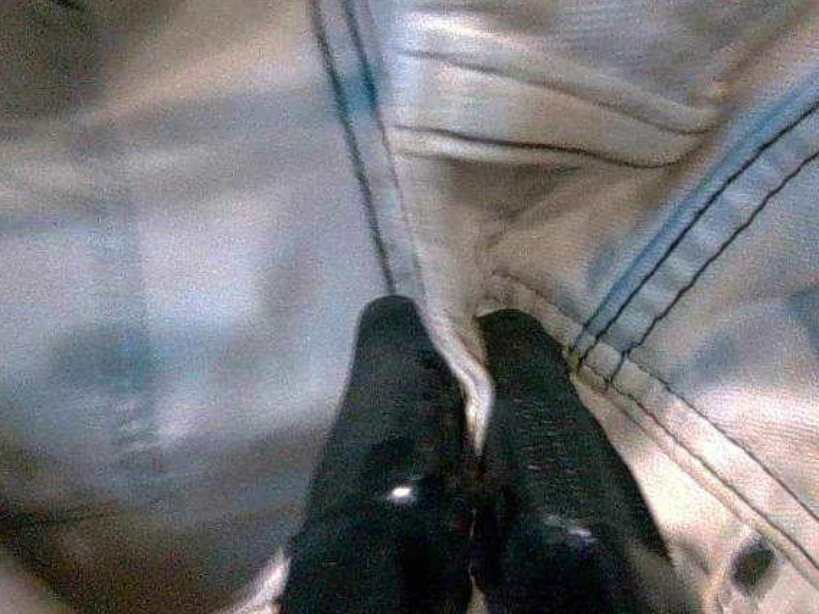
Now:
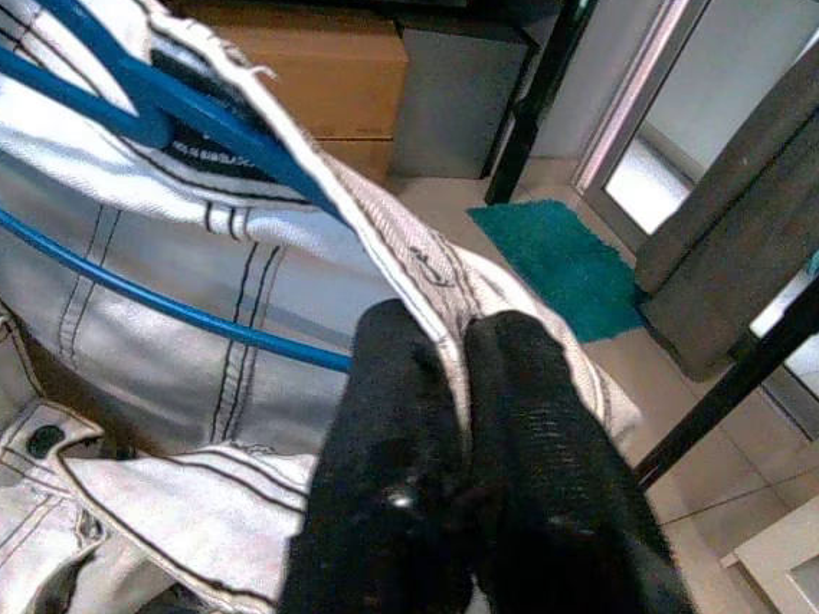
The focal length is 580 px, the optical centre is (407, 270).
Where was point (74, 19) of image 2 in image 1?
out of view
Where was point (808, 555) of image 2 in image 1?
out of view
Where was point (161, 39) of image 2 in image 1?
out of view
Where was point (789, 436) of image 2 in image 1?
out of view
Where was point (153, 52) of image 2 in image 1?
out of view
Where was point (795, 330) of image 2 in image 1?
out of view
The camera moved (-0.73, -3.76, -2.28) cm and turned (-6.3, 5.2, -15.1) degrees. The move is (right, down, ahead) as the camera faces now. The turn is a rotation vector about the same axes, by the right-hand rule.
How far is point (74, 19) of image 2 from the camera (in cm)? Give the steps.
Match in image 1: out of view, so can't triangulate
Estimated depth ~ 9.4 cm
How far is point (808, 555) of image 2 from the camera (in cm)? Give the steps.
Match in image 1: out of view, so can't triangulate
Estimated depth ~ 84.6 cm
